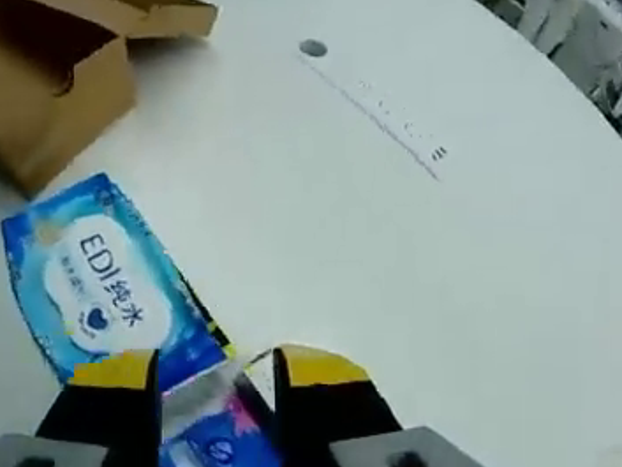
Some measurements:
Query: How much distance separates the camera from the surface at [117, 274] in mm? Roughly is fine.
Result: 234
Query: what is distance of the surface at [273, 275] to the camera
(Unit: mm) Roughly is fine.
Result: 301
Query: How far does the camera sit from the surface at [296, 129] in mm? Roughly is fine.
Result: 377
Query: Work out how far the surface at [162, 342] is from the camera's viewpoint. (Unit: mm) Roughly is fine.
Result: 226
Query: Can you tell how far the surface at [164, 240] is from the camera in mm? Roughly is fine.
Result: 289
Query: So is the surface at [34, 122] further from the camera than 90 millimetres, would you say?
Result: Yes.
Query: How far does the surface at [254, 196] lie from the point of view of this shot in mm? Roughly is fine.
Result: 328
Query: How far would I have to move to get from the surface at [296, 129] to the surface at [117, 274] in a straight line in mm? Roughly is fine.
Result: 233
